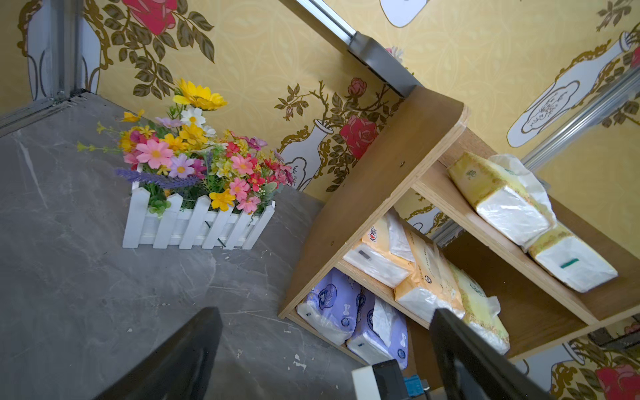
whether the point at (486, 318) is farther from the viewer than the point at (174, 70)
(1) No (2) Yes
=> 1
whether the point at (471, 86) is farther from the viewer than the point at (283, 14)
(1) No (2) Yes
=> 2
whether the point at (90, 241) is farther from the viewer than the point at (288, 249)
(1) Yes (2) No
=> 2
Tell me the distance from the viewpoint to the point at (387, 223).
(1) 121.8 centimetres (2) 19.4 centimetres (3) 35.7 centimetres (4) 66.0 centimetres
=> 3
